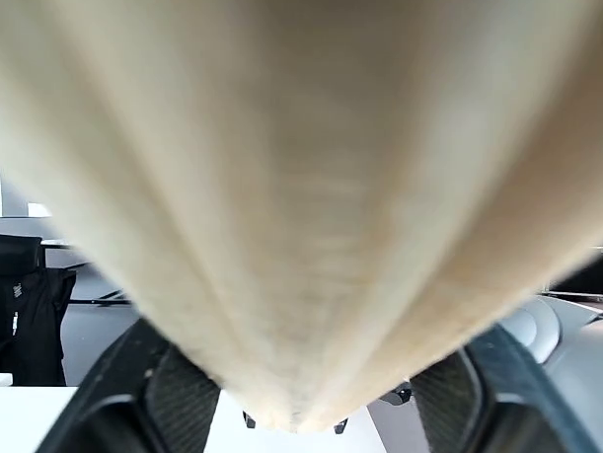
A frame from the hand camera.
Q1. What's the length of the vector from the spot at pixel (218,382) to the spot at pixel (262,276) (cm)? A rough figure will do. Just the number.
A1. 3

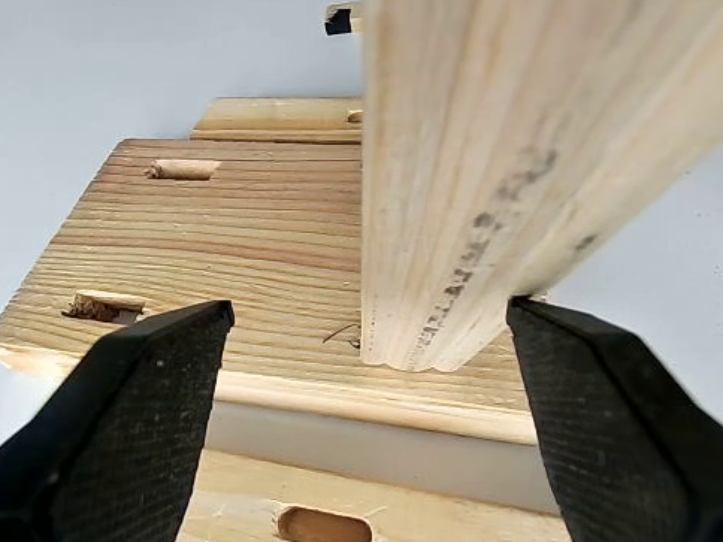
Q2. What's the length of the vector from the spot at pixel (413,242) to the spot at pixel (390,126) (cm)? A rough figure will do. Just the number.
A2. 3

